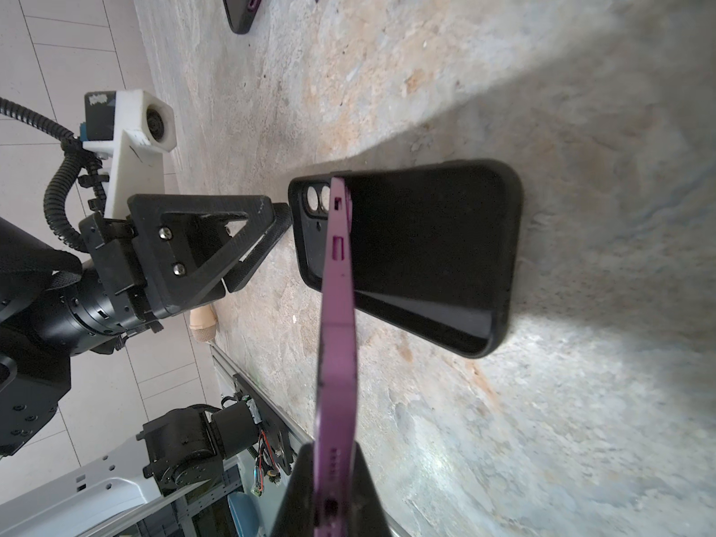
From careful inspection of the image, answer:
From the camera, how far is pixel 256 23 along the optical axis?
0.729 ft

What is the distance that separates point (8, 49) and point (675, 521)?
0.860m

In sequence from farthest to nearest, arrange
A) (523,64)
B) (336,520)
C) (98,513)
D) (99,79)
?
(99,79) > (98,513) > (523,64) > (336,520)

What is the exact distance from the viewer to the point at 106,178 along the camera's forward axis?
0.196m

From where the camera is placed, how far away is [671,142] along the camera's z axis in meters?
0.086

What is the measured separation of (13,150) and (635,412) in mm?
791

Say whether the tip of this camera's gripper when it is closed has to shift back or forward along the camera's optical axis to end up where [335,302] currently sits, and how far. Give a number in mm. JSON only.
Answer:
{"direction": "back", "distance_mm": 23}

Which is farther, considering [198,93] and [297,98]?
[198,93]

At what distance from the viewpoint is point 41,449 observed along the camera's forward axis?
1.559 feet

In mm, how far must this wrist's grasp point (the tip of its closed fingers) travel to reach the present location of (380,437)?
133

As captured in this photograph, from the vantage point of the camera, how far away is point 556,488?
123 millimetres

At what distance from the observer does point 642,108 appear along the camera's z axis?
89 millimetres

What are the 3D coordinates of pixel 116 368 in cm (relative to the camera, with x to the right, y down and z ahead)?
(-49.5, 19.2, 54.9)

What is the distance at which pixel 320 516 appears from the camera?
0.209ft

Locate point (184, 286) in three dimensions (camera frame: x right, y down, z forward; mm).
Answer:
(-101, 10, 163)

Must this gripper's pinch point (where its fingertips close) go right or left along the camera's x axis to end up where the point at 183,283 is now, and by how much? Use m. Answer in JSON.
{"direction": "left", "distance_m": 0.089}

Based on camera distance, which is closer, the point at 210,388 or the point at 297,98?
the point at 297,98

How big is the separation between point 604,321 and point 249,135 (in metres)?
0.274

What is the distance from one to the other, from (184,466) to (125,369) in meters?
0.358

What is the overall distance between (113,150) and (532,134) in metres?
0.227

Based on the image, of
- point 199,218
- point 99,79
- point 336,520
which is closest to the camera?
point 336,520

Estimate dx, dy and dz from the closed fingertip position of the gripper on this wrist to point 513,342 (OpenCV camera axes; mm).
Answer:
(72, -29, 35)

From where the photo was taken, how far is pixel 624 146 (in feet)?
0.302

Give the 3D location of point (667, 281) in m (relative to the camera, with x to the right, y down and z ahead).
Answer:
(0.081, 0.004, 0.091)

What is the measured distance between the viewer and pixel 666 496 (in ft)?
0.324

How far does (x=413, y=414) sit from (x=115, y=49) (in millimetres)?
772

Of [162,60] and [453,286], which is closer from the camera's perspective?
[453,286]
